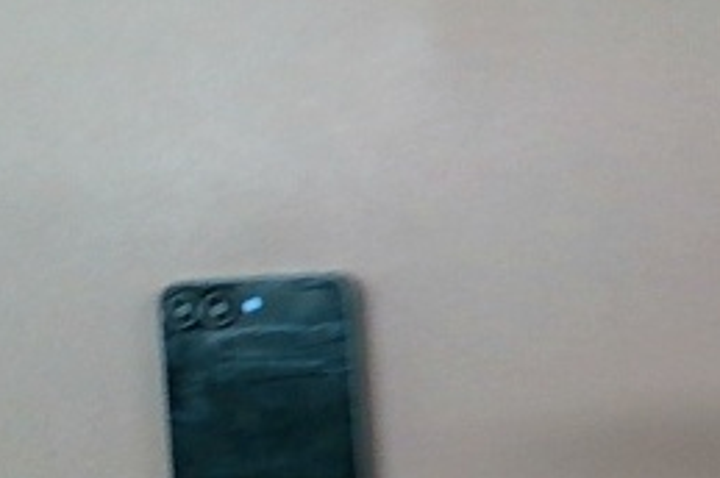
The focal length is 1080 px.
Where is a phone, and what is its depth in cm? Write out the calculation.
Position in the image: (268, 421)
Edges: (168, 396), (363, 382)
Span in the image = √((363 - 168)² + (396 - 382)²) = 196 px
True span ≈ 7.4 cm
Depth = focal length · true span / span in the image = 1080 · 7.4 / 196 = 40.8 cm
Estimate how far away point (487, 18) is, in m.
0.394
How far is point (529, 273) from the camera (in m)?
0.399
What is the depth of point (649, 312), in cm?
39.9
